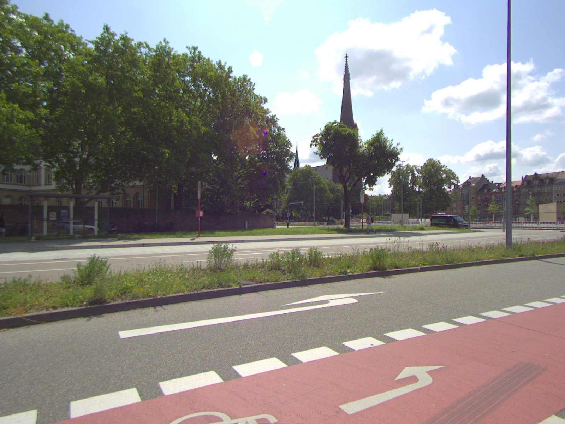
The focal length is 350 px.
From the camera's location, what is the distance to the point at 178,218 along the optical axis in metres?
37.6

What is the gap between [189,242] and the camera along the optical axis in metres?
19.4

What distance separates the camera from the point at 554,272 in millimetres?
9556

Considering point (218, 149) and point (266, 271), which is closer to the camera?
point (266, 271)

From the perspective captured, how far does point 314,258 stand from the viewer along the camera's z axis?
9114 mm

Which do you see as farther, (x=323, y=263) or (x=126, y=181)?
(x=126, y=181)

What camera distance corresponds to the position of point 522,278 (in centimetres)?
863

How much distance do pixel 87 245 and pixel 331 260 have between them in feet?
44.4

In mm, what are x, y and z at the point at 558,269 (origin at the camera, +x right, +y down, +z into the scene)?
(7671, 1526, 10138)

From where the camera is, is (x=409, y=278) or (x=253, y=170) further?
(x=253, y=170)

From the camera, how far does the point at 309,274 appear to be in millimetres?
7691

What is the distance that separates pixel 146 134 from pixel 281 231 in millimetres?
14512

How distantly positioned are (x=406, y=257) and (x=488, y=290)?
10.8 feet

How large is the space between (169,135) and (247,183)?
14560mm

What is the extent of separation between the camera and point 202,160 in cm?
3220

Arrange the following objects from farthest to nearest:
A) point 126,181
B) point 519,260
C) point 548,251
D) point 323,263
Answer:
point 126,181 > point 548,251 > point 519,260 > point 323,263

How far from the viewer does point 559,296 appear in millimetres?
6804

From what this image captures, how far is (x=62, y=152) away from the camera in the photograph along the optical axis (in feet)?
91.7

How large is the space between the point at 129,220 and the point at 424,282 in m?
30.1

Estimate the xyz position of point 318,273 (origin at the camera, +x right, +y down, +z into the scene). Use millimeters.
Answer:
(771, 1292, 7647)

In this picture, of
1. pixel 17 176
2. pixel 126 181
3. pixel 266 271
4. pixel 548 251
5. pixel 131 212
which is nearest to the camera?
pixel 266 271

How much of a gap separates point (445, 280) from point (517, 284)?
1.51 m

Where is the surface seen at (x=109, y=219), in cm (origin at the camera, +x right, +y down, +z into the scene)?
(-1558, 68, 3041)
